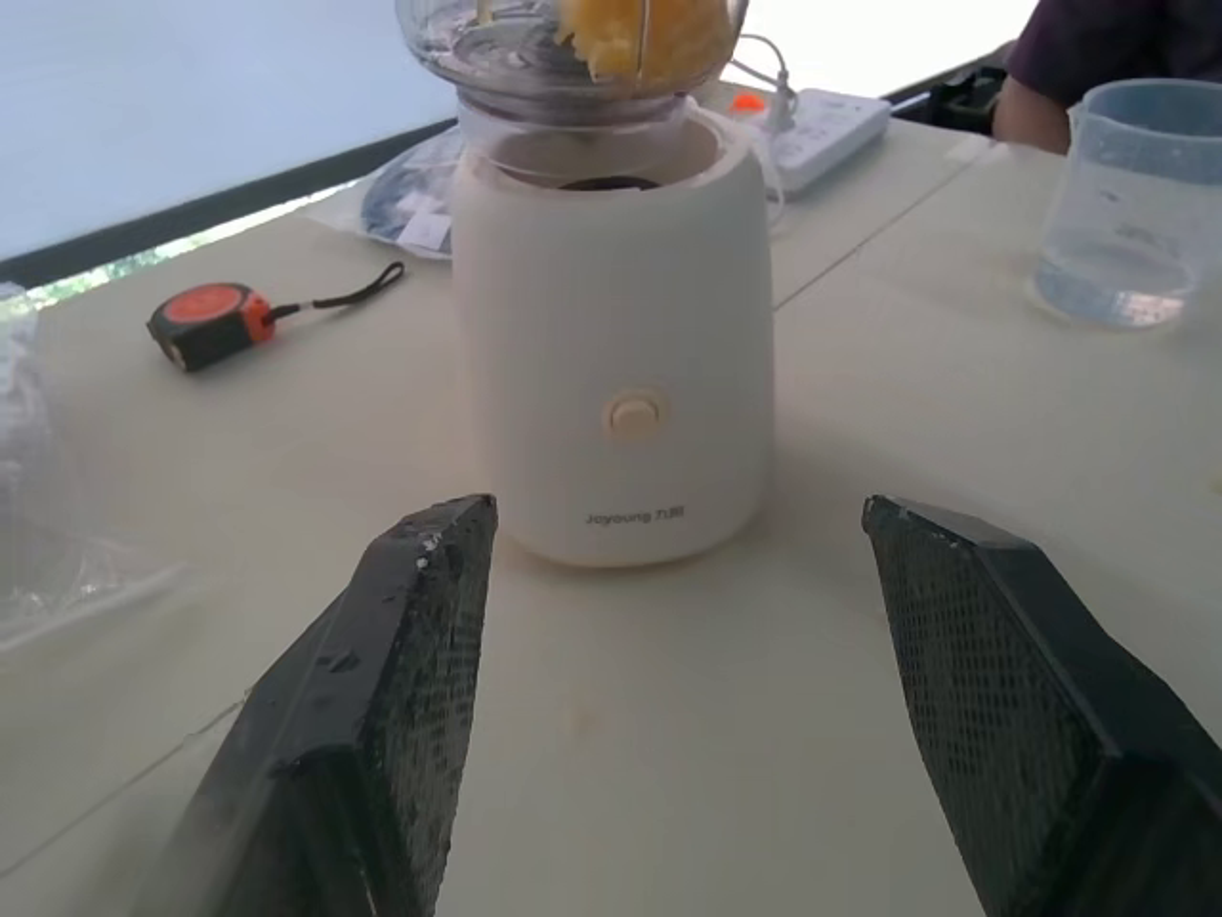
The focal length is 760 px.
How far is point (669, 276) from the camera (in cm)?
24.7
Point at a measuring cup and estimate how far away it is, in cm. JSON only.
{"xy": [1144, 201], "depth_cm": 39.1}
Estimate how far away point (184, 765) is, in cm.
26.5
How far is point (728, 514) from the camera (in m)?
0.312
